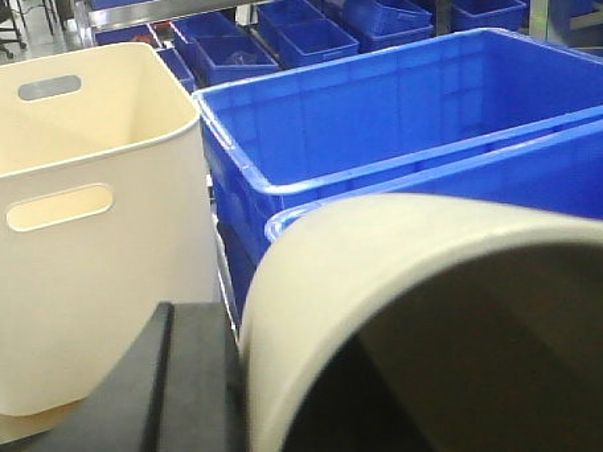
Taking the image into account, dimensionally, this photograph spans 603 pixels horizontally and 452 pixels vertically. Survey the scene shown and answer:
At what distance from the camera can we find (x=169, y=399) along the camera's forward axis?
0.296ft

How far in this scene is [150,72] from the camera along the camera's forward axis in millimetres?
737

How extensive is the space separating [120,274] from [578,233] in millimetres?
473

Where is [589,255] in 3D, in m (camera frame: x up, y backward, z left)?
(-0.005, -0.126, -0.053)

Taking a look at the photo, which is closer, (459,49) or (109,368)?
(109,368)

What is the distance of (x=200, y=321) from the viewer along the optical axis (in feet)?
0.367

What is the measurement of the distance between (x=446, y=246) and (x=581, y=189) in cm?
55.0

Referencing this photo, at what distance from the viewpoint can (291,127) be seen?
0.835 metres

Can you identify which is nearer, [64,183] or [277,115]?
[64,183]

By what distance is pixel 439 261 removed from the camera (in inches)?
3.44

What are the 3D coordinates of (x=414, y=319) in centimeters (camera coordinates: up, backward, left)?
(-2.3, -16.6, -2.8)

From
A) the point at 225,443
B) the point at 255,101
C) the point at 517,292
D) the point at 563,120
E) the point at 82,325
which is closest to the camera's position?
the point at 225,443

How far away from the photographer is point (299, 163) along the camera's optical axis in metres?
0.861

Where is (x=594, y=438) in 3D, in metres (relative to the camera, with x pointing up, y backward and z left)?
(-0.043, -0.142, -0.059)

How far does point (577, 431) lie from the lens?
0.145 meters

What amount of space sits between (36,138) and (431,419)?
0.720 m

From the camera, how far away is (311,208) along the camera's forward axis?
0.492m

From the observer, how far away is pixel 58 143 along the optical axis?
78.2cm

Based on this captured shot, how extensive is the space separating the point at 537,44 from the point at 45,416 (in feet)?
2.204

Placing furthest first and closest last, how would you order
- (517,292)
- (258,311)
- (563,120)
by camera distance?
(563,120)
(517,292)
(258,311)

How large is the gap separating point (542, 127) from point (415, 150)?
12.81 inches

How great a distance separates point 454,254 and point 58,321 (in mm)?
492
